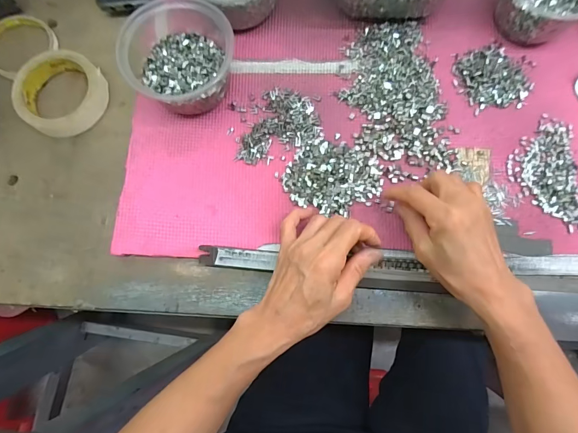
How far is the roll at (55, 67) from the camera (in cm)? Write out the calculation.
Edge pixels: (10, 93), (109, 93)
Actual size: about 11.5 cm
Size in the image = 109 - 10 = 99 px
Focal length: about 350 px
Depth = focal length * actual size / size in the image = 350 * 11.5 / 99 = 40.7 cm
